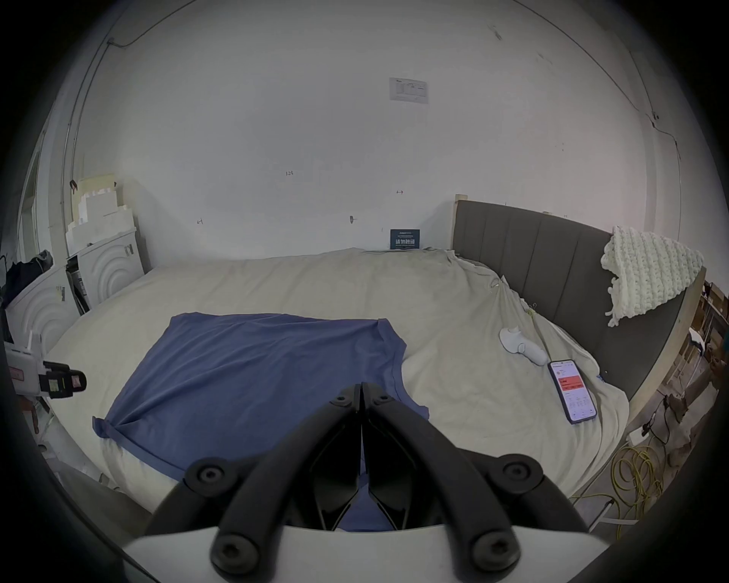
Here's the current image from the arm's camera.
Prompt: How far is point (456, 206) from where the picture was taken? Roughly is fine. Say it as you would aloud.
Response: One hundred seven centimetres

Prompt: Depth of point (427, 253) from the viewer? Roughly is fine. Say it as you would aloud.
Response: One hundred nine centimetres

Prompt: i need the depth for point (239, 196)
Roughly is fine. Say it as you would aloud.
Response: One hundred five centimetres

